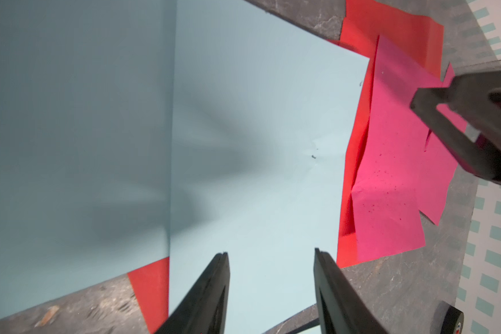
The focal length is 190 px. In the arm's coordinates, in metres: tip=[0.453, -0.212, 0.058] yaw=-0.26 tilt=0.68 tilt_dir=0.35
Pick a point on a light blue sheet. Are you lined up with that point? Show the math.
Light blue sheet: at (268, 86)
Where the gripper would land if it went straight down: (236, 233)
Error right in the image: about 0.023 m
Error up in the image: about 0.091 m
Image right, in the arm's axes = (cos(yaw), sin(yaw)) = (cos(-0.26), sin(-0.26)) = (0.966, -0.257)
Image up, in the arm's axes = (-sin(yaw), cos(yaw)) = (0.257, 0.966)
Move = error right * image right + error up * image up = 0.023 * (0.966, -0.257) + 0.091 * (0.257, 0.966) = (0.046, 0.082) m
Target = tip + move = (0.453, -0.212) + (0.046, 0.082) = (0.499, -0.130) m
Length of the move = sqrt(0.046^2 + 0.082^2) = 0.094 m
Lined up (within 0.02 m)? 0.094 >= 0.02, so no
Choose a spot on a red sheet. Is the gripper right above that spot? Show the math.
Red sheet: at (373, 19)
Where the gripper would land if it went straight down: (236, 233)
Error right in the image: about 0.137 m
Error up in the image: about 0.162 m
Image right, in the arm's axes = (cos(yaw), sin(yaw)) = (cos(-0.26), sin(-0.26)) = (0.966, -0.257)
Image up, in the arm's axes = (-sin(yaw), cos(yaw)) = (0.257, 0.966)
Move = error right * image right + error up * image up = 0.137 * (0.966, -0.257) + 0.162 * (0.257, 0.966) = (0.174, 0.121) m
Target = tip + move = (0.453, -0.212) + (0.174, 0.121) = (0.627, -0.091) m
Length of the move = sqrt(0.174^2 + 0.121^2) = 0.212 m
Lined up (within 0.02 m)? 0.212 >= 0.02, so no
